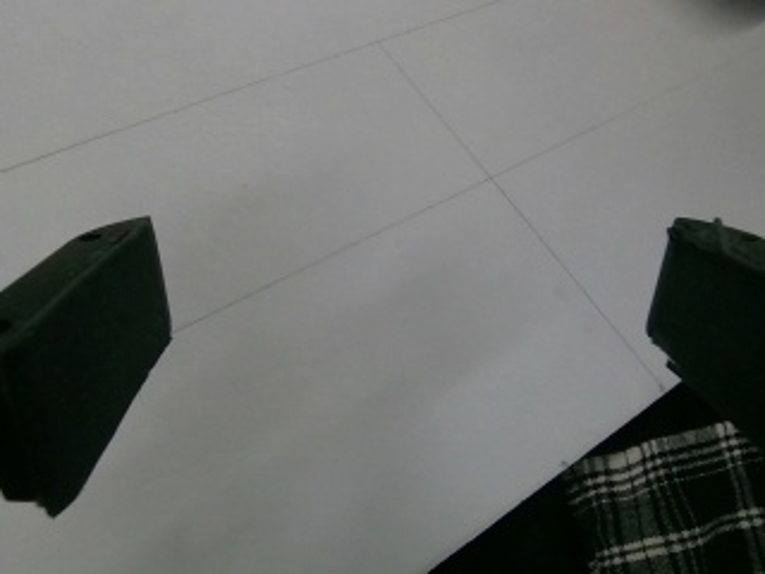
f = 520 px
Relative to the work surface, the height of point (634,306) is 0.0 inches.
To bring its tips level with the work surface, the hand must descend 3.2 inches.
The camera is 6.9 inches above the work surface.
